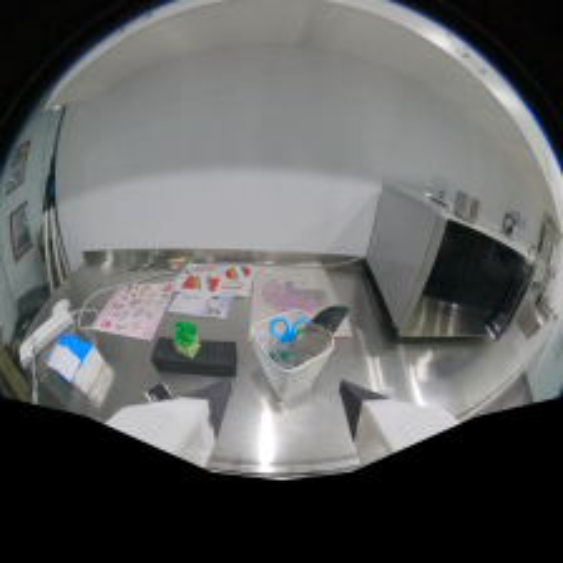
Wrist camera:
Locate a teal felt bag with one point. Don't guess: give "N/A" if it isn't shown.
N/A

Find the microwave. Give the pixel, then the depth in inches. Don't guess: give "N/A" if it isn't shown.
(458,265), 22.0 inches

